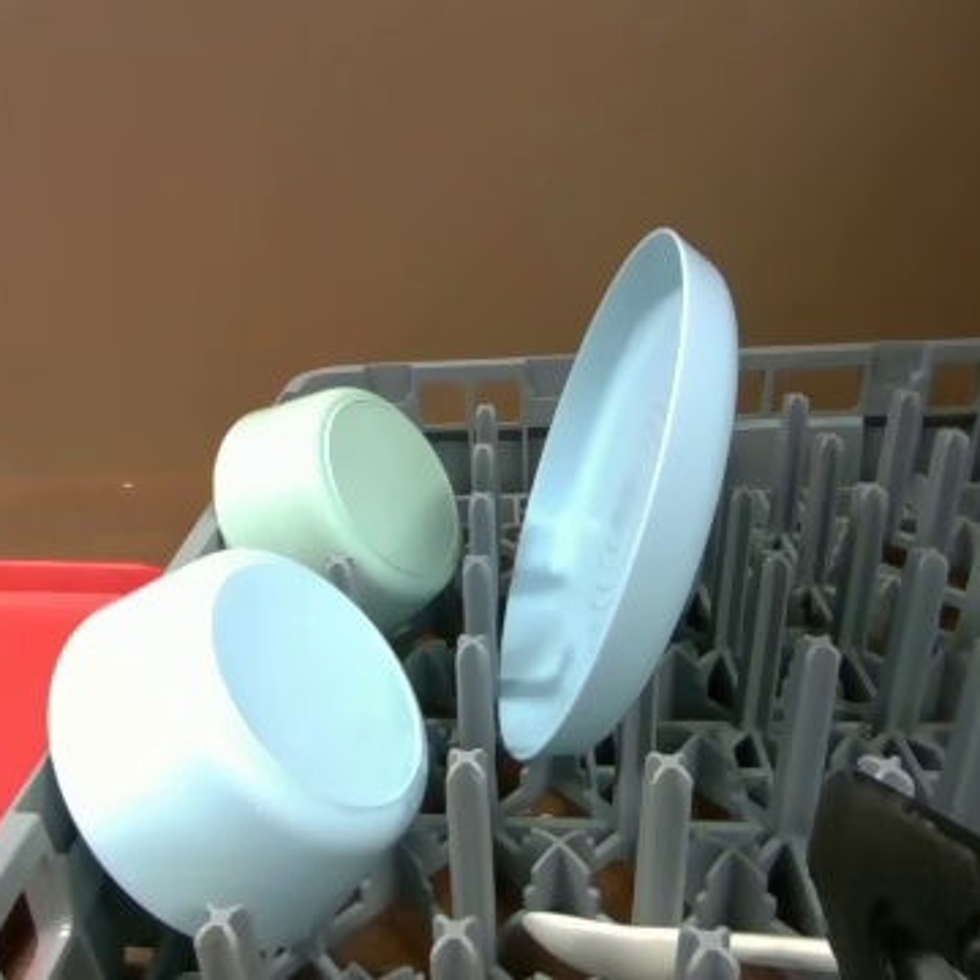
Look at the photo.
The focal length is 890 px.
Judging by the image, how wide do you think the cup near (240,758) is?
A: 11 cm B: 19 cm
A
